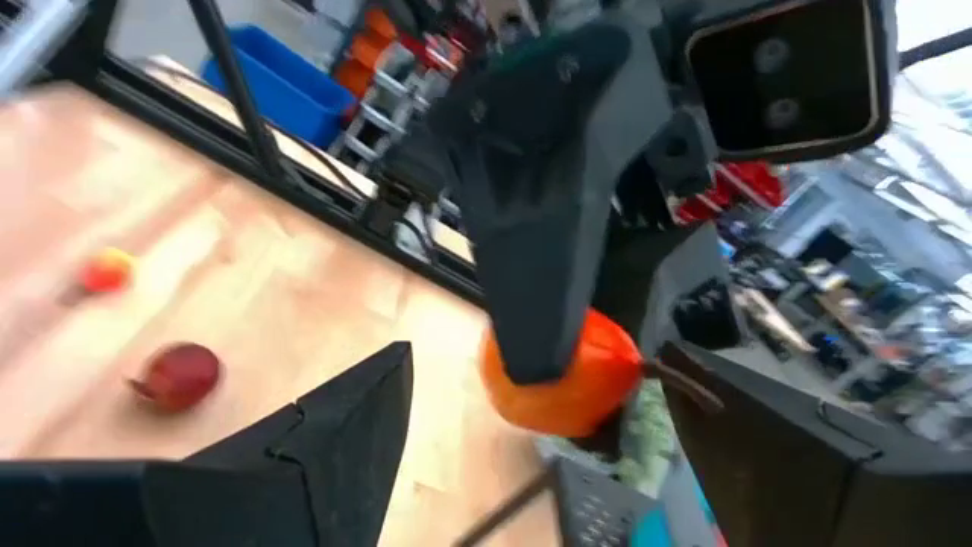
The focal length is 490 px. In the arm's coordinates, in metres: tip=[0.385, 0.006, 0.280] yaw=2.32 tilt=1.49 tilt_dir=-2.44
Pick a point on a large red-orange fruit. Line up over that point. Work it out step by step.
Large red-orange fruit: pixel (562, 409)
Spot straight below the gripper: (535, 360)
Offset right in the image ≈ 0.006 m
Offset up in the image ≈ -0.013 m
Image right, in the arm's axes = (cos(yaw), sin(yaw)) = (cos(2.32), sin(2.32)) = (-0.681, 0.732)
Image up, in the arm's axes = (-sin(yaw), cos(yaw)) = (-0.732, -0.681)
Move = offset right * image right + offset up * image up = 0.006 * (-0.681, 0.732) + (-0.013) * (-0.732, -0.681) = (0.005, 0.013) m
Goal = tip + move = (0.385, 0.006) + (0.005, 0.013) = (0.390, 0.019) m
Distance to move = sqrt(0.005^2 + 0.013^2) = 0.014 m
Already lined up (within 0.02 m)? 0.014 < 0.02, so yes
